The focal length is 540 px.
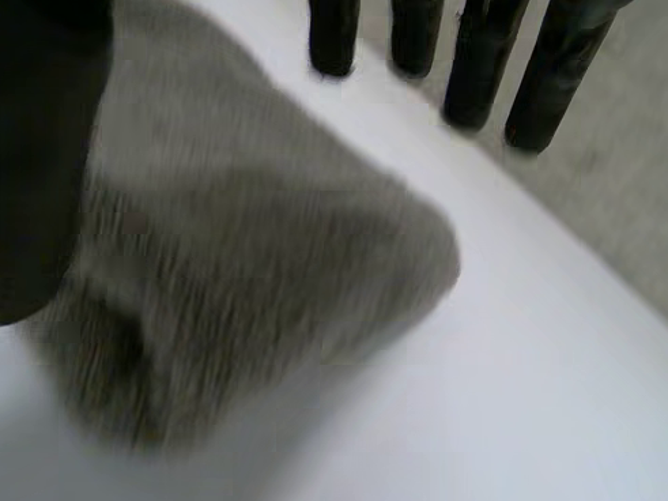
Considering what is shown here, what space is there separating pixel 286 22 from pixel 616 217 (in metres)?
0.437

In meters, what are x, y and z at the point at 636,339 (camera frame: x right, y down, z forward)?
(0.283, 0.084, 0.510)

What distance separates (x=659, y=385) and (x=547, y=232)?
0.619 feet

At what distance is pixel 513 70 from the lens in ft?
2.077

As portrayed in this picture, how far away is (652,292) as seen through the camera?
0.605 m

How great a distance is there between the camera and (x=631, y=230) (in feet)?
1.979

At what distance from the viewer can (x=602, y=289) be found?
55.4 cm

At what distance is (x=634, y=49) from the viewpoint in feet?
1.871

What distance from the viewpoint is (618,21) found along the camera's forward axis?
0.572 m

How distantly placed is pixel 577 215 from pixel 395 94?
0.255m

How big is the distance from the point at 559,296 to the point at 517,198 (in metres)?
0.167

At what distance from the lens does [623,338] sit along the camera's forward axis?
19.54 inches

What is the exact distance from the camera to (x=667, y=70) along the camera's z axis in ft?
1.834

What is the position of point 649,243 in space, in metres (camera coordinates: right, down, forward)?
(0.346, -0.008, 0.597)

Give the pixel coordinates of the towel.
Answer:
(252, 256)
